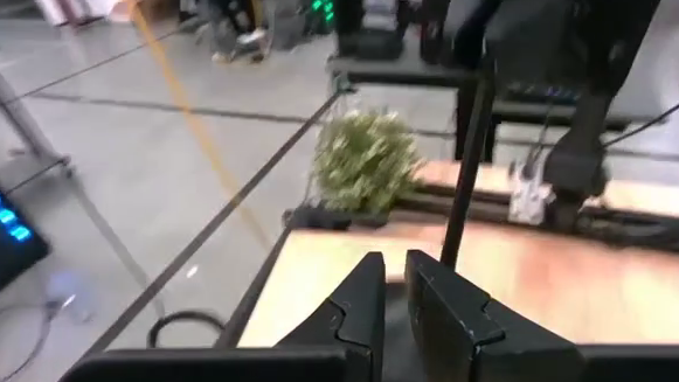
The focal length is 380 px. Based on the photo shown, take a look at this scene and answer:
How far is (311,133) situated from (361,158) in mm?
2361

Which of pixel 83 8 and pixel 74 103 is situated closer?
pixel 74 103

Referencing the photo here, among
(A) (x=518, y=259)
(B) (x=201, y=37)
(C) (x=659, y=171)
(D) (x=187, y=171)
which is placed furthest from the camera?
(B) (x=201, y=37)

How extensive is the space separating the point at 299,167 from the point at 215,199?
566mm

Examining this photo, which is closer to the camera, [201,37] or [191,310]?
[191,310]

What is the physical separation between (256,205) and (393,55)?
4.901 feet

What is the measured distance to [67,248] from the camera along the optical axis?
2.143 metres

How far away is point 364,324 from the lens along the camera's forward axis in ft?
0.211

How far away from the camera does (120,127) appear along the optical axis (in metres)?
3.366

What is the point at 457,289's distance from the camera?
7.7cm

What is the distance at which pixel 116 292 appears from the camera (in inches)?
71.98

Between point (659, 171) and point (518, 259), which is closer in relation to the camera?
point (518, 259)

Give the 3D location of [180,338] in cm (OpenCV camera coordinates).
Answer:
(-63.4, 58.9, 151.8)

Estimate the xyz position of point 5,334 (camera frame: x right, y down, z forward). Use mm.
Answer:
(-1479, 638, 1711)

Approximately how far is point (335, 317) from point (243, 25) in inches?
198.81

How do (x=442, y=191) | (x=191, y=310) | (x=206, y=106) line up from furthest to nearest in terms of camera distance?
1. (x=206, y=106)
2. (x=191, y=310)
3. (x=442, y=191)

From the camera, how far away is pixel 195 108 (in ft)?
11.658

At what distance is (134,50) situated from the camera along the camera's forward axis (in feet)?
17.191

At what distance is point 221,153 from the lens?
2.812 meters

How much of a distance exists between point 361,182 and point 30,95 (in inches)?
198.50

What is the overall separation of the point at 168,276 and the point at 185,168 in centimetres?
102.7

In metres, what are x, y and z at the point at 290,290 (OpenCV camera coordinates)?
(-0.054, 0.111, 0.421)

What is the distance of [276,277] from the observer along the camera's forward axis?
0.440 meters
